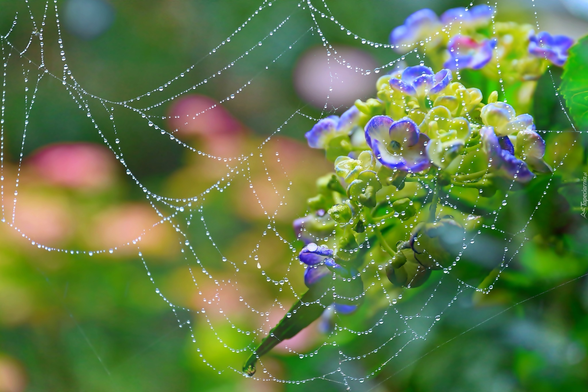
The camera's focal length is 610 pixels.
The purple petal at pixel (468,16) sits 218 mm from the camera.
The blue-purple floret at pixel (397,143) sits 164 mm from the camera.
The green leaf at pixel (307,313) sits 176 mm from the camera.
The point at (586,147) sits 182 mm from the camera.
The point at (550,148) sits 187 mm from the camera.
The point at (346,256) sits 177 mm from the camera.
